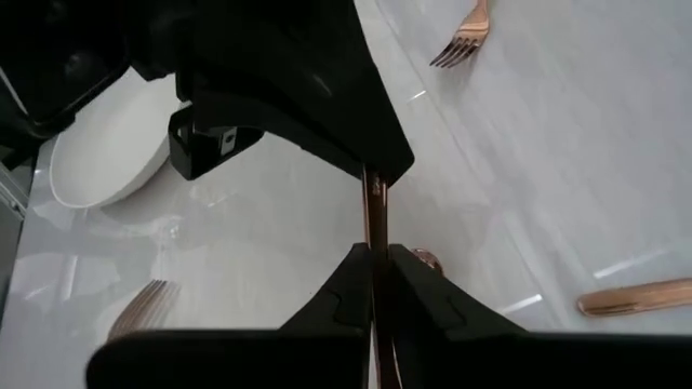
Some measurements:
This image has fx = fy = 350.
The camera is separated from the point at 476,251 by 20 centimeters.
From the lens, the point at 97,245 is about 35 centimeters away.
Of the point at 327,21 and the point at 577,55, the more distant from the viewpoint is the point at 577,55.
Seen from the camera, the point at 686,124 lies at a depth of 18 centimeters.
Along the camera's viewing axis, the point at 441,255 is 21 centimeters out.
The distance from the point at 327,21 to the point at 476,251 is 15 centimeters.
